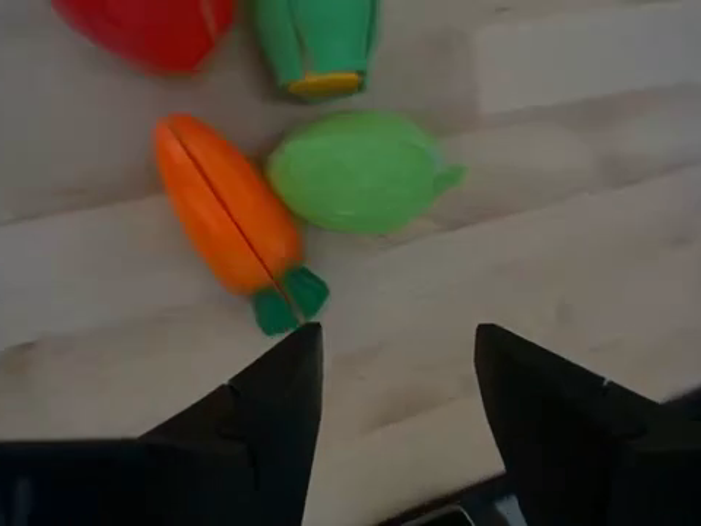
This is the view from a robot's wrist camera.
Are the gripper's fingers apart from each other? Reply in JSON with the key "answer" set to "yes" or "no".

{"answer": "yes"}

how far is the orange toy carrot at (227, 209) from point (82, 221) in real life
Give it in mm. Number only.

63

From where this photo was taken, how far away is the orange toy carrot at (227, 209)? Give it in mm. Number only.

170

Point (2, 366) is how far from the camera? Give it in mm. Number only.

187

Quick one: depth of point (82, 221)? Give it in mm. Number only.

186

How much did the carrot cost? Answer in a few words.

Can't tell from the photo.

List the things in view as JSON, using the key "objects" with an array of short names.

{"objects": ["toy carrot", "light green toy with a pointed tip", "red toy", "dark green toy with a yellow end", "black gripper fingers", "pale wood-look surface"]}

